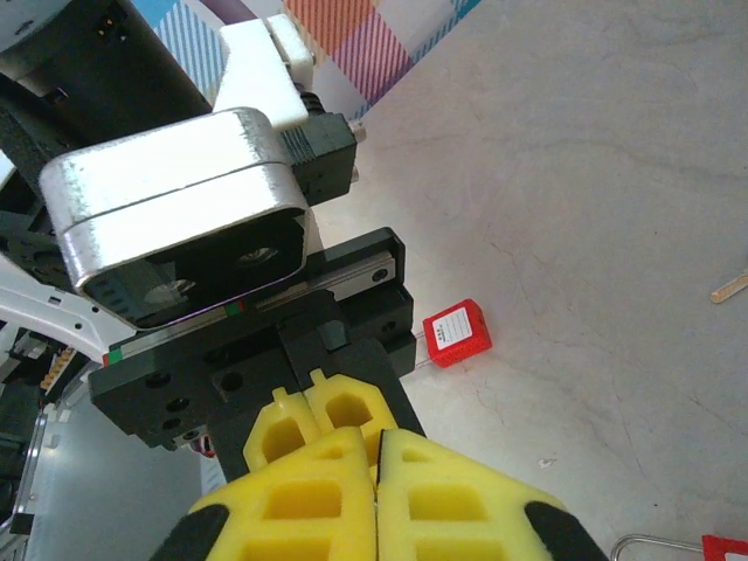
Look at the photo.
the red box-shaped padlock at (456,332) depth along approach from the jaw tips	9 inches
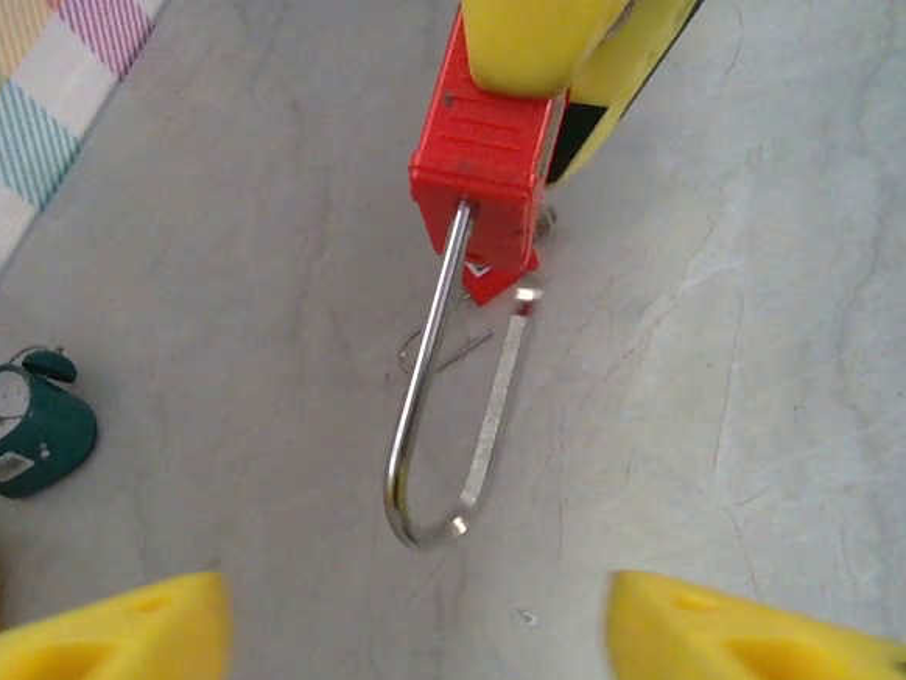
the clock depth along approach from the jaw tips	10 inches
